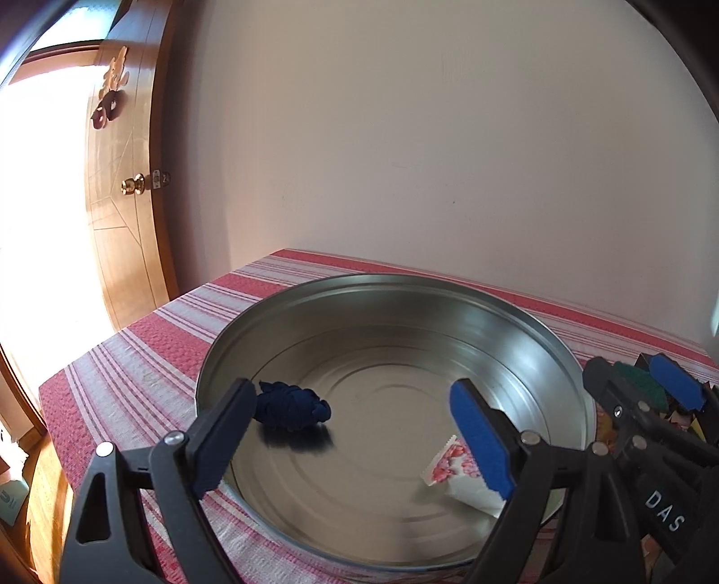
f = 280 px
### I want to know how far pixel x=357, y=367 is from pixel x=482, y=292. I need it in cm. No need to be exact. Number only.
14

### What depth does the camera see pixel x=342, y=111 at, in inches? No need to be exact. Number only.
16

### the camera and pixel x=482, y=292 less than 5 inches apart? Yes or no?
No.

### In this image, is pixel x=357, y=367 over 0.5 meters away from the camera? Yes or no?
No.

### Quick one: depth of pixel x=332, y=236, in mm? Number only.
544

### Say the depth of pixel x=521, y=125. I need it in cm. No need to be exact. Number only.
30

